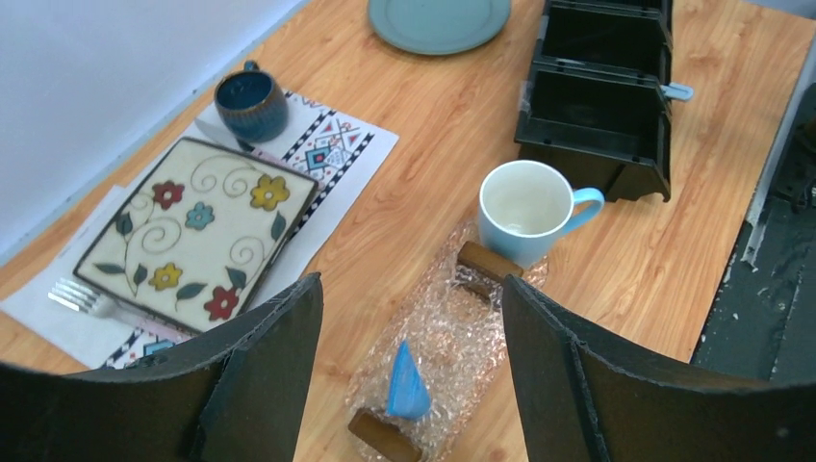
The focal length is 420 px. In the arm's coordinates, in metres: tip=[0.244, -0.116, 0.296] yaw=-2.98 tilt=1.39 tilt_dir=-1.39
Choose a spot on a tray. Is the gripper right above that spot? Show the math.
Tray: at (452, 347)
Going straight down, the gripper lands at: (440, 384)
Gap right in the image ≈ 0.011 m
Gap up in the image ≈ 0.031 m
Image right, in the arm's axes = (cos(yaw), sin(yaw)) = (cos(-2.98), sin(-2.98)) = (-0.987, -0.161)
Image up, in the arm's axes = (-sin(yaw), cos(yaw)) = (0.161, -0.987)
Move = gap right · image right + gap up · image up = 0.011 · (-0.987, -0.161) + 0.031 · (0.161, -0.987) = (-0.006, -0.032) m
Goal = tip + move = (0.244, -0.116) + (-0.006, -0.032) = (0.238, -0.148) m
Distance to move = √((-0.006)² + (-0.032)²) = 0.033 m
Lined up (within 0.02 m)? 0.033 ≥ 0.02, so no
